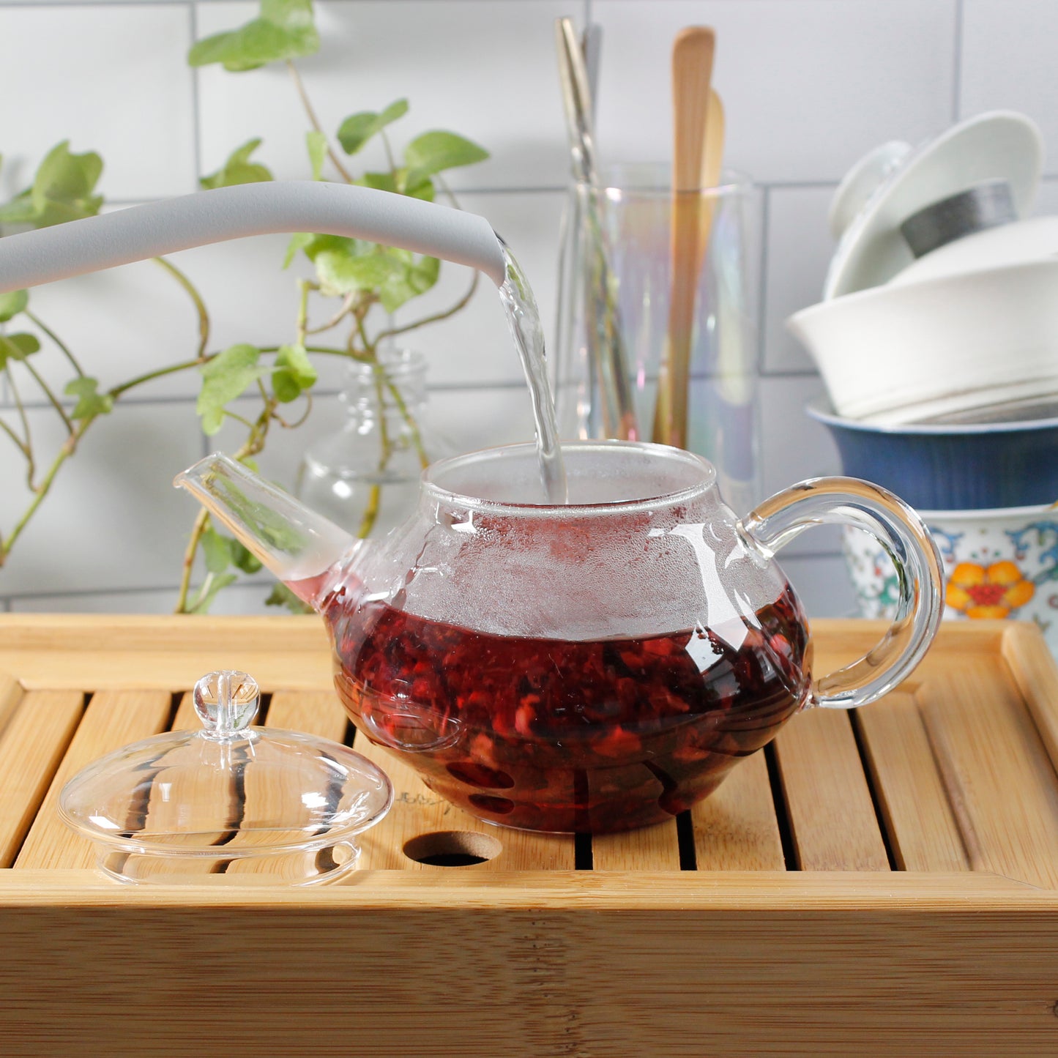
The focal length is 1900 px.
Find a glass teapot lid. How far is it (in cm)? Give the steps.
Position in the image: (228, 801)
Edge pixels: (59, 804), (389, 794)
Size in the image = √((389 - 59)² + (804 - 794)²) = 330 px
Actual size ≈ 7.3 cm
Depth = focal length × actual size / size in the image = 1900 × 7.3 / 330 = 42.0 cm
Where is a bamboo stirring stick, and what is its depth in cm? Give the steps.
Position in the image: (684, 223)
Edge pixels: (672, 442), (697, 26)
Size in the image = √((697 - 672)² + (442 - 26)²) = 417 px
Actual size ≈ 12.9 cm
Depth = focal length × actual size / size in the image = 1900 × 12.9 / 417 = 58.8 cm
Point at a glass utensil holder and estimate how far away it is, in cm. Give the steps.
Position in the image: (651, 321)
Edge pixels: (632, 165), (736, 508)
Size in the image = √((736 - 632)² + (508 - 165)²) = 358 px
Actual size ≈ 11.4 cm
Depth = focal length × actual size / size in the image = 1900 × 11.4 / 358 = 60.5 cm
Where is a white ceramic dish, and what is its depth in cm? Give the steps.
Position in the image: (929, 187)
Edge pixels: (823, 285), (1031, 121)
Size in the image = √((1031 - 823)² + (285 - 121)²) = 265 px
Actual size ≈ 8.1 cm
Depth = focal length × actual size / size in the image = 1900 × 8.1 / 265 = 58.1 cm
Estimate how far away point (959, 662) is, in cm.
50.7
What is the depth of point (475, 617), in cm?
41.3
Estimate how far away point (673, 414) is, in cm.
59.9
